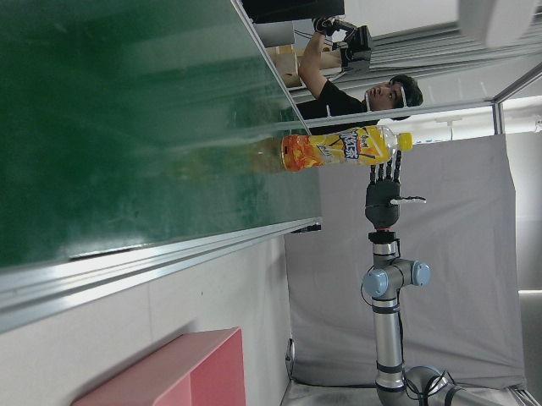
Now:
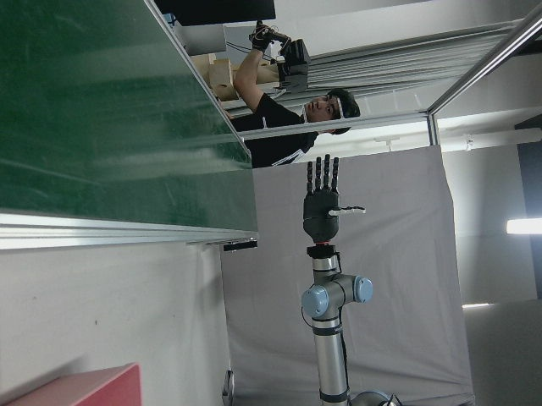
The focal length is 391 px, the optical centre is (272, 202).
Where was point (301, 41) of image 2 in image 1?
[365, 27]
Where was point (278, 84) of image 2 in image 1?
[340, 69]
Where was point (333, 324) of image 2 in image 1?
[391, 304]
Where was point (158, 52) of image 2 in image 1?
[267, 86]
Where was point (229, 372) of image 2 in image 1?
[291, 340]
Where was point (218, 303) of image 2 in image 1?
[282, 278]
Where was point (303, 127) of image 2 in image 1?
[366, 115]
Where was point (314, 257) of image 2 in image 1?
[375, 242]
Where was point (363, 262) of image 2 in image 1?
[421, 247]
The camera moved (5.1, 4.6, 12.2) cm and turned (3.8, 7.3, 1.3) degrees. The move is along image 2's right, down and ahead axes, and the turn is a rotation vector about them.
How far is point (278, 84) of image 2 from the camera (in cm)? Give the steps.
Match in image 1: (340, 69)
Lens distortion: small
Without the rotation = (340, 69) rotated by (-3.8, -7.3, -1.3) degrees = (286, 98)
Parallax in y = 98 - 84 = 14 px
Pixels from centre = 98 - 202 = -104 px
Depth = (focal length * move down - pixels from centre * move ahead) / parallax = (391 * 4.6 - (-104) * 12.2) / 14 = (1798.6 - (-1268.8)) / 14 = 3067.4 / 14 = 219.1 cm
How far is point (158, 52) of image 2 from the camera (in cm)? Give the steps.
Match in image 1: (267, 86)
Lens distortion: small
Without the rotation = (267, 86) rotated by (-3.8, -7.3, -1.3) degrees = (215, 113)
Parallax in y = 113 - 52 = 61 px
Pixels from centre = 113 - 202 = -89 px
Depth = (focal length * move down - pixels from centre * move ahead) / parallax = (391 * 4.6 - (-89) * 12.2) / 61 = (1798.6 - (-1085.8)) / 61 = 2884.4 / 61 = 47.3 cm
